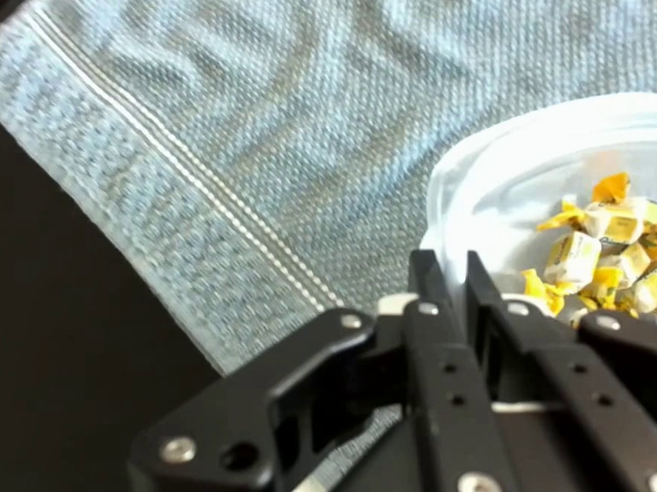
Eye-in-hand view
Is the distance from the camera to pixel x=20, y=181 greater than the distance to pixel x=164, y=484?
1) Yes 2) No
=> 1
Range to pixel x=604, y=432?
1) 0.039 metres 2) 0.079 metres
=> 2
What's the distance between pixel x=318, y=255 and pixel x=631, y=161?
1) 0.155 metres 2) 0.067 metres 3) 0.101 metres 4) 0.236 metres
=> 1
What depth would a depth sensor at the camera report for pixel x=354, y=239?
1) 0.070 metres 2) 0.139 metres 3) 0.279 metres
=> 3
Work out how far pixel x=318, y=255 is from the camera's viewpoint.
1) 1.048 metres 2) 0.676 metres 3) 0.436 metres 4) 0.281 metres
=> 4
Depth of pixel x=115, y=263 from the viewer?
1) 0.166 metres 2) 0.307 metres
=> 2
Give the depth of pixel x=631, y=161 relative to the camera.
1) 0.169 metres 2) 0.330 metres 3) 0.086 metres 4) 0.645 metres
=> 1
